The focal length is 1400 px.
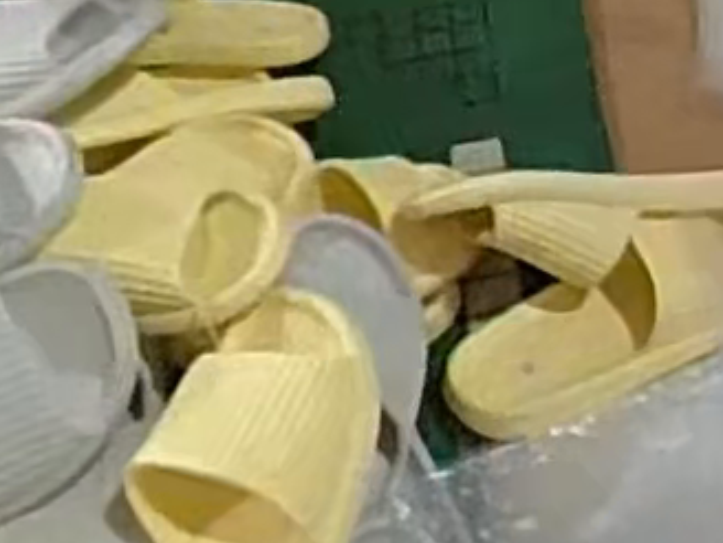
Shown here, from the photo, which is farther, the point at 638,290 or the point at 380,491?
the point at 638,290

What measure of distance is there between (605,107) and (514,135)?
7.0 cm

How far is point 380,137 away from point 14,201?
1.100ft

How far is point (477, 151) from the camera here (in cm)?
99.2

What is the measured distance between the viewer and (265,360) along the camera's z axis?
71.8 cm

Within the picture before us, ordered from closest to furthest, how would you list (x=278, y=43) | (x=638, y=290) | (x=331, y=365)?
1. (x=331, y=365)
2. (x=638, y=290)
3. (x=278, y=43)

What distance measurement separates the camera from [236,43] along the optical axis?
3.526 ft

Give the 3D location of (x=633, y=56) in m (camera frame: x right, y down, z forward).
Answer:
(0.202, -0.159, 1.015)

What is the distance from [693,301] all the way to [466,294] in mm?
158

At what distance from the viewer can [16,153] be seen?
783mm

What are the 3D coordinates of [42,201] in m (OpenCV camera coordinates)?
(-0.166, -0.037, 0.762)

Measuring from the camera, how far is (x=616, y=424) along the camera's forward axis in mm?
834

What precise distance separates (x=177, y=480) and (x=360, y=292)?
18.1 centimetres

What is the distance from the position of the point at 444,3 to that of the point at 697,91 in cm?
22.5

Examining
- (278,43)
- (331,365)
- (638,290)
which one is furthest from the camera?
(278,43)

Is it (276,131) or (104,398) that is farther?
(276,131)

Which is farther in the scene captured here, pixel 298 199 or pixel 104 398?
pixel 298 199

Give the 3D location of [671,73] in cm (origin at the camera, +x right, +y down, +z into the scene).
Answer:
(22.5, -14.4, 99.3)

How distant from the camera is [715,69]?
3.202 feet

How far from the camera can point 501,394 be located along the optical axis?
2.854 ft

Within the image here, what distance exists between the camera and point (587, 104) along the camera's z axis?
1.012m

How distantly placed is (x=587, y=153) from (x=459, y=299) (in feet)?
0.497

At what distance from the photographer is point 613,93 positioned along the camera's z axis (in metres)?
1.006
